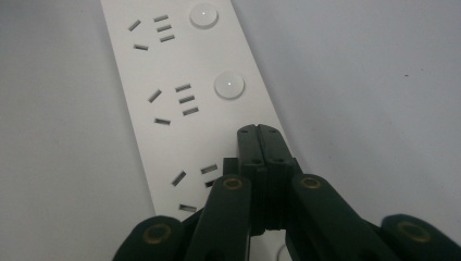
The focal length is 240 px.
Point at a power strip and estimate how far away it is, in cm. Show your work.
Position in the image: (197, 96)
Edge pixels: (129, 113), (261, 79)
Size in the image = √((261 - 129)² + (113 - 79)²) = 136 px
Real size ≈ 6.7 cm
Depth = focal length × real size / size in the image = 240 × 6.7 / 136 = 11.8 cm
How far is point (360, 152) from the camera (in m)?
0.14
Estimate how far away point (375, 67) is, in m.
0.15
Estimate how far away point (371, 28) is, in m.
0.16
